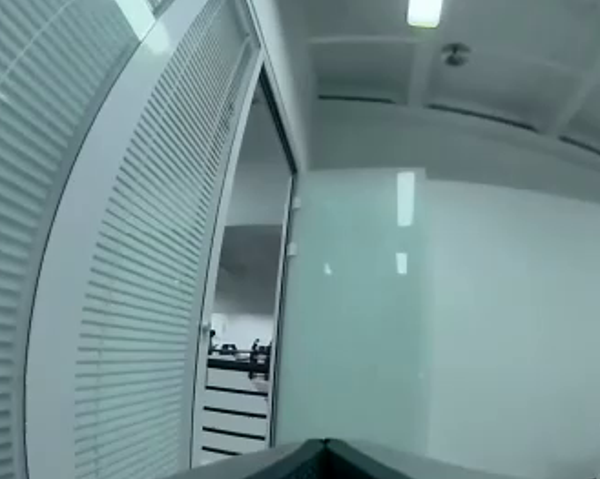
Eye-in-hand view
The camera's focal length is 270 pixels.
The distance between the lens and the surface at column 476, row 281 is 168 cm.
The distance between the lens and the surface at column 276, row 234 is 246 cm.
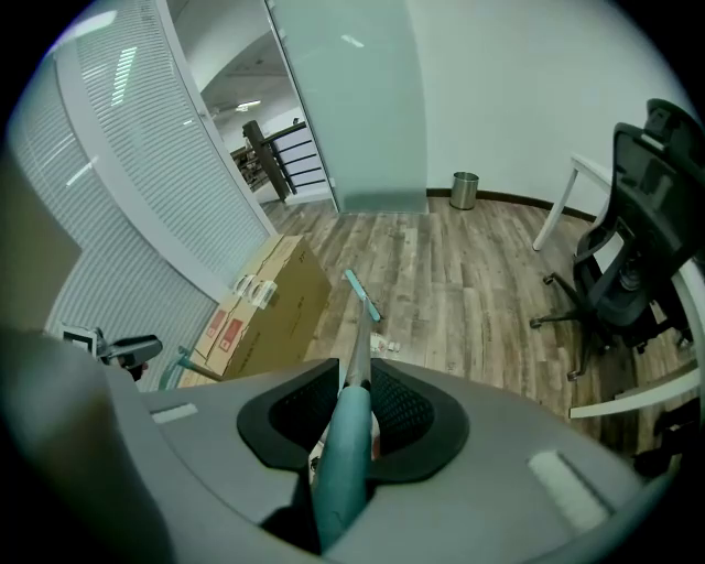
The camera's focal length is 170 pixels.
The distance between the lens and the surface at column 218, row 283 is 62 cm.
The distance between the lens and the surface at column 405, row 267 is 109 cm.
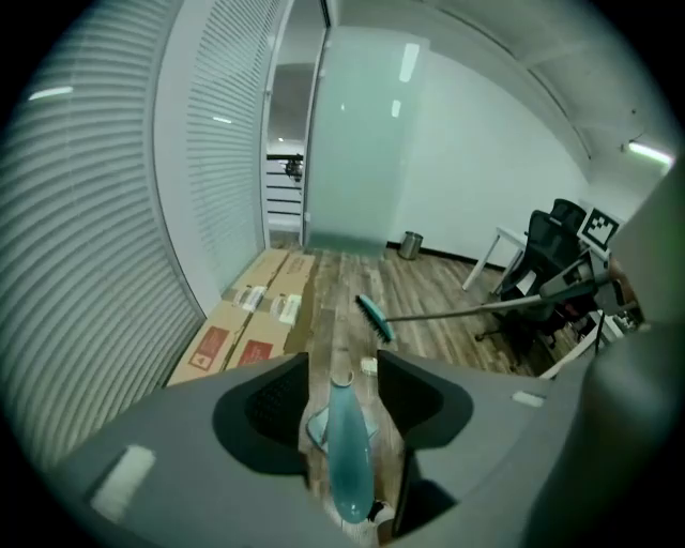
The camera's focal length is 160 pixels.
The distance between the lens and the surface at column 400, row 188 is 139 cm.
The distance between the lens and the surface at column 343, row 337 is 91 cm.
